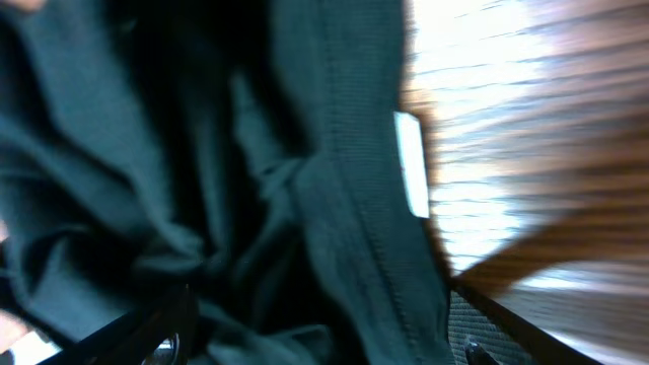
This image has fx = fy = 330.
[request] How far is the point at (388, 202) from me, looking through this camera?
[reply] I'd estimate 8.8 centimetres.
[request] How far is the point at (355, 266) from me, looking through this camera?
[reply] I'd estimate 9.7 centimetres.
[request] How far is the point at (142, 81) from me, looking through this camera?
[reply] I'd estimate 9.8 centimetres.
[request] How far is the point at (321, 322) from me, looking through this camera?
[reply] I'd estimate 10.7 centimetres.
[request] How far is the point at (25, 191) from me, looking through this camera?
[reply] I'd estimate 13.8 centimetres.
